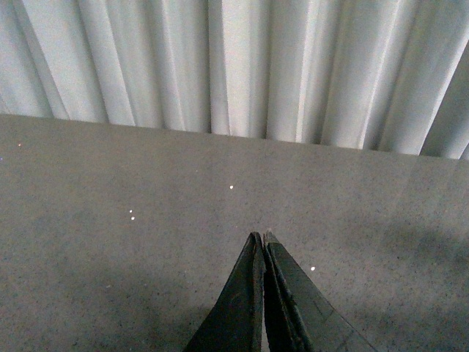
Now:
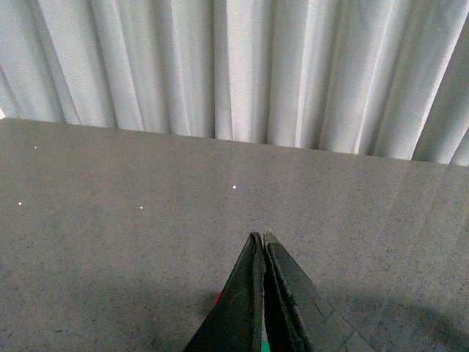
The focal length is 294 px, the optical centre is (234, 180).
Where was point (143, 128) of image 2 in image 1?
[136, 123]
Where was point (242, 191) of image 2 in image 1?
[240, 192]
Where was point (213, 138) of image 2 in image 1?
[209, 133]
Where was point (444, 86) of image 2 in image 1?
[456, 75]
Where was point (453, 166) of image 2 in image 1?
[464, 162]
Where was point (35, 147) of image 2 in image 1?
[19, 145]
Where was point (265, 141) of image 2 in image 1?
[264, 136]
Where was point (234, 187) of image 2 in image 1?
[231, 187]
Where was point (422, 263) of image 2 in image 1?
[436, 271]
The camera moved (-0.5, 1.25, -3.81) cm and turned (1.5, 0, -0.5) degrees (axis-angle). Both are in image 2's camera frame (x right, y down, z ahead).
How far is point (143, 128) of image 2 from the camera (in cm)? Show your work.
Match in image 1: (136, 123)
Lens distortion: small
Corrected for the turn = (136, 123) rotated by (-1.5, 0, 0.5) degrees = (137, 130)
Parallax in x = 137 - 143 = -6 px, too small to triangulate
Depth by eye ~ 78.6 cm
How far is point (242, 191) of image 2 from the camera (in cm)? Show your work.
Match in image 1: (240, 192)
Lens distortion: small
Corrected for the turn = (240, 192) rotated by (-1.5, 0, 0.5) degrees = (240, 200)
Parallax in y = 200 - 191 = 9 px, too small to triangulate
Depth by eye ~ 56.2 cm
